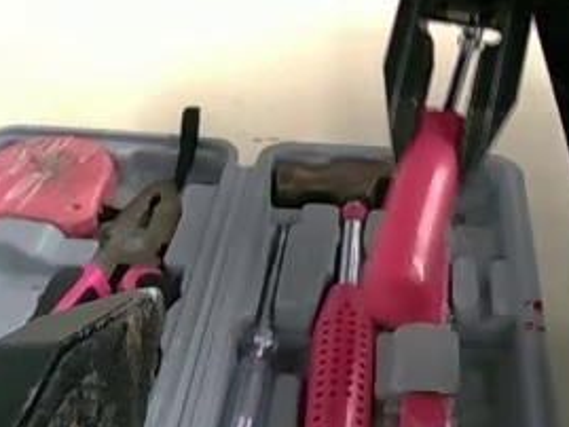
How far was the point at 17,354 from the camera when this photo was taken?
0.076 meters

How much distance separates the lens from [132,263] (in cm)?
31.8

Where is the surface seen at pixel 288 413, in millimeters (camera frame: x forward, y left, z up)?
(268, -2, -65)

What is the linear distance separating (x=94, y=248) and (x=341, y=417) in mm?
128

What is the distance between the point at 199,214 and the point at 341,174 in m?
0.062

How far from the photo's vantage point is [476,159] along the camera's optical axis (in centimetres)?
32.2

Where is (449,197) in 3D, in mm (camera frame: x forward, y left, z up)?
(305, -61, 6)

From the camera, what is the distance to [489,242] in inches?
13.04

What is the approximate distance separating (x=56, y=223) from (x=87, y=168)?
0.034 metres

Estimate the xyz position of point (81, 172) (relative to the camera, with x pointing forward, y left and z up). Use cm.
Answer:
(36.2, 8.5, 1.7)

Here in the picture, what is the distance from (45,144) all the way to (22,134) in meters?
0.019

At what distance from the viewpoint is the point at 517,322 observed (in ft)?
0.952

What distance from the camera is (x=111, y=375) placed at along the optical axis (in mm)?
86

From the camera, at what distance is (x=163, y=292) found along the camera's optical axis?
30.7 centimetres

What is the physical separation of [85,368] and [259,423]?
19.2 centimetres

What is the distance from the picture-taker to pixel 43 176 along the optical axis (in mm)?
359

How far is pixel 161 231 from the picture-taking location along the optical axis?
1.094ft

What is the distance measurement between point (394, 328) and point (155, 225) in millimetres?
107
